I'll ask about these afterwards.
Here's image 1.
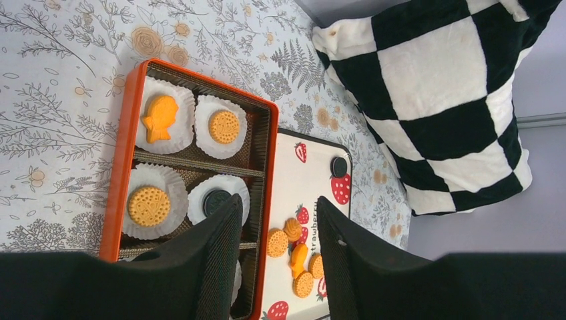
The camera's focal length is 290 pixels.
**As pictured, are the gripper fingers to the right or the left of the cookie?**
Right

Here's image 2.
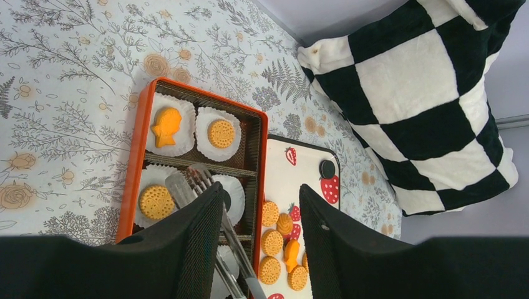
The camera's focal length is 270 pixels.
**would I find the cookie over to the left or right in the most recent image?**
Left

